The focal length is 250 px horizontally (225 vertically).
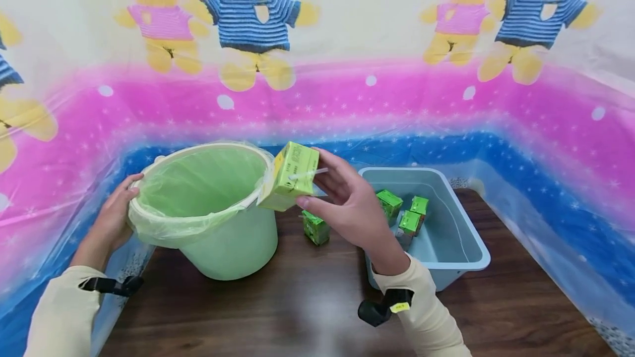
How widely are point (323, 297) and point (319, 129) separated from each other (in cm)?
46.7

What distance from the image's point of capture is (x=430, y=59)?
0.605m

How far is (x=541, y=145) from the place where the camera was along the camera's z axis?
2.004 feet

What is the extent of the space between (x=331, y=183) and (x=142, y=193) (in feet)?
1.213

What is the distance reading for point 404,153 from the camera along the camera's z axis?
2.540 ft

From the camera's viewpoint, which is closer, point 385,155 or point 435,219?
point 435,219

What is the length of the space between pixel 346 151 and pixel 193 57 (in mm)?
450

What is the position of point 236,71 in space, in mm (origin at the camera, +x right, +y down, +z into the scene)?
(-191, -270, 555)

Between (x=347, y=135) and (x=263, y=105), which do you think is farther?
(x=347, y=135)

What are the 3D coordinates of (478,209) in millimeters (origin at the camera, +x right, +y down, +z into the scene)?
(510, 106, 810)

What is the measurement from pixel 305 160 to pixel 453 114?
590 millimetres

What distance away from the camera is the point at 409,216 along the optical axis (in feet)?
2.026

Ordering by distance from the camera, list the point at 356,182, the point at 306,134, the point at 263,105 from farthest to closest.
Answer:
the point at 306,134 → the point at 263,105 → the point at 356,182

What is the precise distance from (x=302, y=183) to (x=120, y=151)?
0.574 meters

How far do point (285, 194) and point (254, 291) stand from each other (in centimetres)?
41.2

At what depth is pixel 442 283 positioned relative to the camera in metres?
0.563

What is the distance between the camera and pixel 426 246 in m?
0.682

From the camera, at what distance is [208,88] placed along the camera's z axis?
57.3cm

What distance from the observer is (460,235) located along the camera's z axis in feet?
1.798

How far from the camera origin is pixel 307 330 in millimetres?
499

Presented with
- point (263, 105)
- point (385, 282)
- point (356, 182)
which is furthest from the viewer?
point (263, 105)

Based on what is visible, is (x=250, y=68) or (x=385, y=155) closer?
(x=250, y=68)

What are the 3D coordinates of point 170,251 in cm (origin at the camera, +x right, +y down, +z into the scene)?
(-39.8, 21.1, 65.5)
